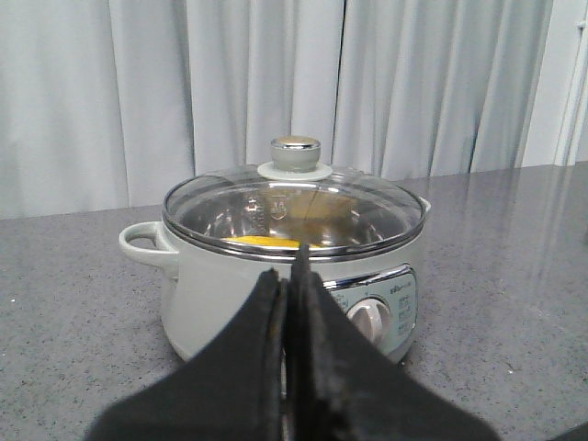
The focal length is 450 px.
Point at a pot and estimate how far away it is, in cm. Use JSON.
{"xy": [358, 247], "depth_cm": 32.9}
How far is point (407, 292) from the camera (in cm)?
35.6
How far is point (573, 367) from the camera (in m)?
0.421
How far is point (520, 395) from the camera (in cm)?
38.4
